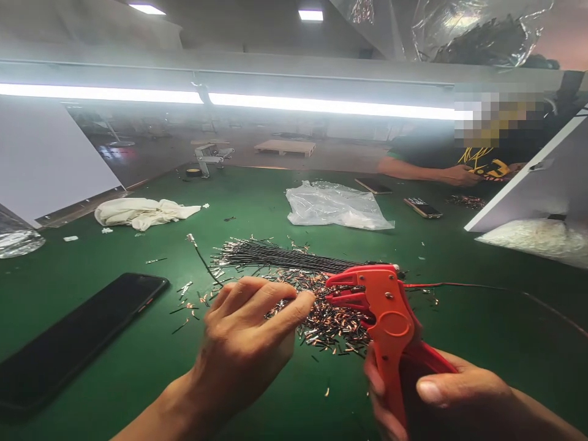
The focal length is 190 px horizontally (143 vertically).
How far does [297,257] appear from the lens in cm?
36.3

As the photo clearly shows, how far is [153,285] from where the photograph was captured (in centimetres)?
31.1

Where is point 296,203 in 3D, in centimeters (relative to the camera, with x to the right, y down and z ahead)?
(0.8, -6.0, 50.7)

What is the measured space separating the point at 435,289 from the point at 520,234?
0.898ft

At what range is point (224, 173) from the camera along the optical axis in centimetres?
79.9

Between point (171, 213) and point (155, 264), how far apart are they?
16.6 cm

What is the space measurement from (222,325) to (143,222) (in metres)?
0.43

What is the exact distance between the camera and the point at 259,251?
380 millimetres

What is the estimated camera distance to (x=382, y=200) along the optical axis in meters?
0.60

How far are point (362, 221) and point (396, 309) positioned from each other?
0.32 m

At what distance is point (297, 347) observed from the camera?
0.785ft

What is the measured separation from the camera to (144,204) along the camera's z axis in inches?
18.10

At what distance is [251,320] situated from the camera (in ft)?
0.45

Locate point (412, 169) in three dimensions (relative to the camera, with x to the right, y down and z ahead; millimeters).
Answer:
(490, -282, 753)

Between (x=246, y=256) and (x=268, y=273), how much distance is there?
0.06 m

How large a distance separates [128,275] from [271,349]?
314 mm

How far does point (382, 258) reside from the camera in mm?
368

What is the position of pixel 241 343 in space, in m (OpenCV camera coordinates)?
(-0.032, 0.102, 0.125)
